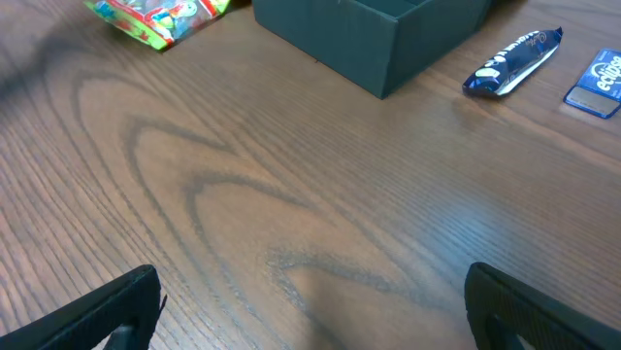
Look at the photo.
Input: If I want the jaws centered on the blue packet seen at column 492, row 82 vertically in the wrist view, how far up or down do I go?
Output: Up: 2.9cm.
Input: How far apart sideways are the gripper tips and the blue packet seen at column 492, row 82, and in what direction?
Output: Right: 16.5cm.
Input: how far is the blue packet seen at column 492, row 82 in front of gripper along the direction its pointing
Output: 21.9cm.
